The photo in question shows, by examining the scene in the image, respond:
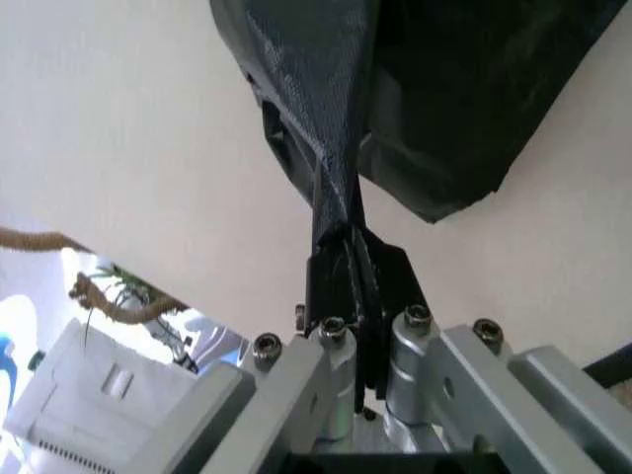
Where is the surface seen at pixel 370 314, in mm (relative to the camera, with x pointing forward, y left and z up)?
(102, -18, -18)

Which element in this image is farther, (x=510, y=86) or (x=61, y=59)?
(x=61, y=59)

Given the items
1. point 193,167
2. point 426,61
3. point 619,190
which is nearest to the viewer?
point 426,61

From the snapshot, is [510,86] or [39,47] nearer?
[510,86]

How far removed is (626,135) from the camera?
31.4 cm

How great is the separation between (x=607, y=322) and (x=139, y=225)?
72.6 centimetres

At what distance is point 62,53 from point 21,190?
10.88 inches

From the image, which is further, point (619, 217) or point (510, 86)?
point (619, 217)

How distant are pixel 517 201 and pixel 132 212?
1.875 ft

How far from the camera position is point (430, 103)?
0.265 m

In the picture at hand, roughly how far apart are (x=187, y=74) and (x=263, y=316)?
360 mm

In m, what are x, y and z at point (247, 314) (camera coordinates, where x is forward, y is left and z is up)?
(0.635, 0.130, -0.111)

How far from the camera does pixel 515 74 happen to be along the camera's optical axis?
25.0cm

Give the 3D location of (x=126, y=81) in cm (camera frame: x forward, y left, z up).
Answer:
(40.2, 23.6, 15.0)

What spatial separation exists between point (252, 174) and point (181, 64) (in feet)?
0.433

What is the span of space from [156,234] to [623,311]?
0.706 meters

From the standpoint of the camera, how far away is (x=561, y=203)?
36.7 centimetres

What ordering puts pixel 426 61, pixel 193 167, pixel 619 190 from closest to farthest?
pixel 426 61 → pixel 619 190 → pixel 193 167

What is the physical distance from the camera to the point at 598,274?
40.3 cm

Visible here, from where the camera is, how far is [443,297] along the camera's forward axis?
19.18 inches

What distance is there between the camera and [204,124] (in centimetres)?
41.5

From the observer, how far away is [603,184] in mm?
344

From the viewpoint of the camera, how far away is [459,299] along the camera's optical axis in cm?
48.3
